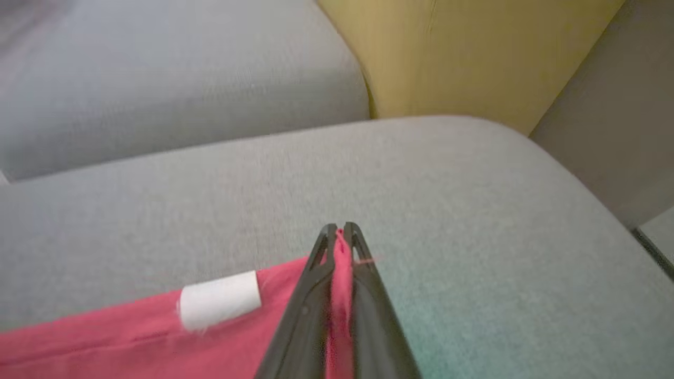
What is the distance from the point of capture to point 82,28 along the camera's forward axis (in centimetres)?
40.8

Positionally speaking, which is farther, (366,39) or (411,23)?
(366,39)

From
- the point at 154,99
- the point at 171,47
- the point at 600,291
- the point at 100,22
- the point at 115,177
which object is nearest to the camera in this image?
the point at 600,291

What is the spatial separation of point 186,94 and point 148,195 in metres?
0.209

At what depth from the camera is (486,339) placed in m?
0.138

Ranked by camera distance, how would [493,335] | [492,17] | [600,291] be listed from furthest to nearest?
1. [492,17]
2. [600,291]
3. [493,335]

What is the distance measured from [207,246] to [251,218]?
0.033 metres

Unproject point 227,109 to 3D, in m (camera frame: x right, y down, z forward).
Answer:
(-0.152, -0.139, 0.356)

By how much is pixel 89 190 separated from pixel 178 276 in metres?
0.127

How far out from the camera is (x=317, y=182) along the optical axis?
205 mm

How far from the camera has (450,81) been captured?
0.350m

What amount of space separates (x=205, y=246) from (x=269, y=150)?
10.8 centimetres

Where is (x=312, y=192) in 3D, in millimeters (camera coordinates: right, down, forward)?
(-19, -14, 198)

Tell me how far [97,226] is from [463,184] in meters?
0.273

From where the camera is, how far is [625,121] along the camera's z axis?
0.357 meters

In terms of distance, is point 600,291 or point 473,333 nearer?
point 473,333

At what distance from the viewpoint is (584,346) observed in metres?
0.138

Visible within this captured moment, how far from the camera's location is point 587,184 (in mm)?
427

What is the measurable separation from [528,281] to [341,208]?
0.128 m

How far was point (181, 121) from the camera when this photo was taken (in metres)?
0.346

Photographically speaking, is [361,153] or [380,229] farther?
[361,153]

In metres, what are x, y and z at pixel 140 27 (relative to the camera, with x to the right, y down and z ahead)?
(-0.309, -0.287, 0.390)

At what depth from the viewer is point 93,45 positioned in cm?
36.9
